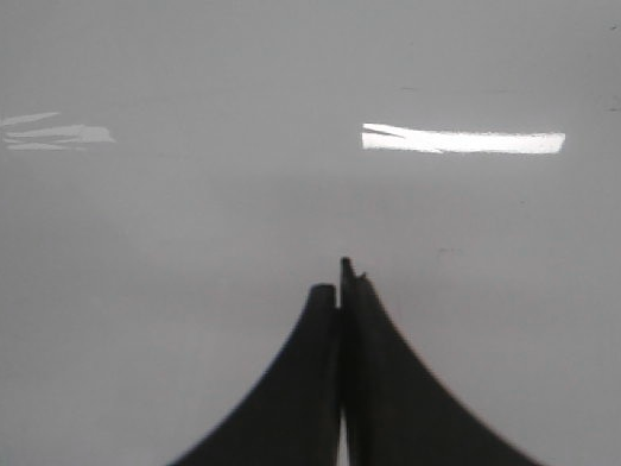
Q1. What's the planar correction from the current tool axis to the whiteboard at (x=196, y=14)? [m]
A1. left: 0.092 m, then up: 0.030 m

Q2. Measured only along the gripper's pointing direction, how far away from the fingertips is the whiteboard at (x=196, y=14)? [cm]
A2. ~28.5 cm

